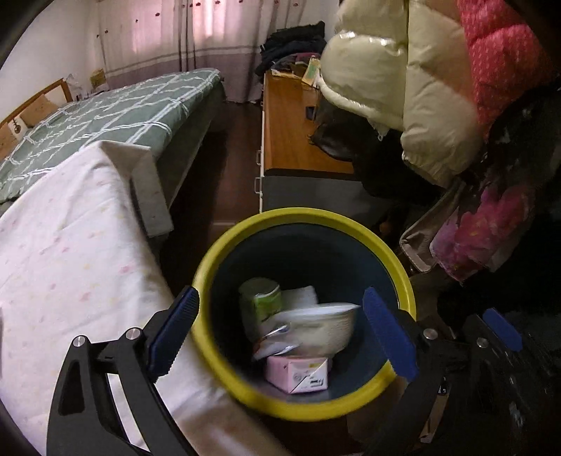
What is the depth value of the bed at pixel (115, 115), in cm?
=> 82.5 cm
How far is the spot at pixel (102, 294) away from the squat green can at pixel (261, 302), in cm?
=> 19.1 cm
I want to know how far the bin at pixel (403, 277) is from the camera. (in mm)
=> 215 mm
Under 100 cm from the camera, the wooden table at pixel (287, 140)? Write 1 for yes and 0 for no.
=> 1
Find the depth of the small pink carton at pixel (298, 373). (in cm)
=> 19.7 cm
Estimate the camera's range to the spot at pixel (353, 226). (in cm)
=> 25.8 cm
